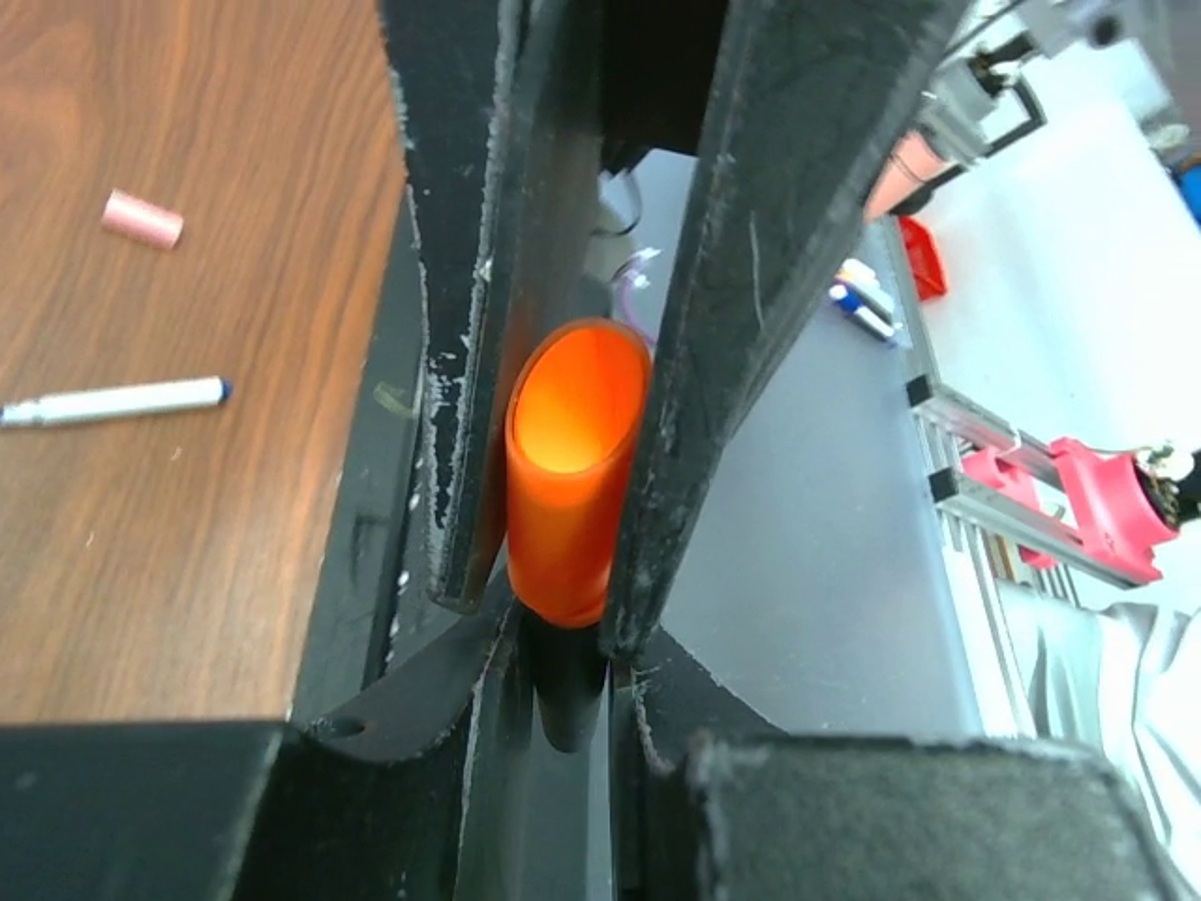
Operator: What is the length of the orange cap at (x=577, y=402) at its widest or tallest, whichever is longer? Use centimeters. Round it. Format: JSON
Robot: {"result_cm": 4}
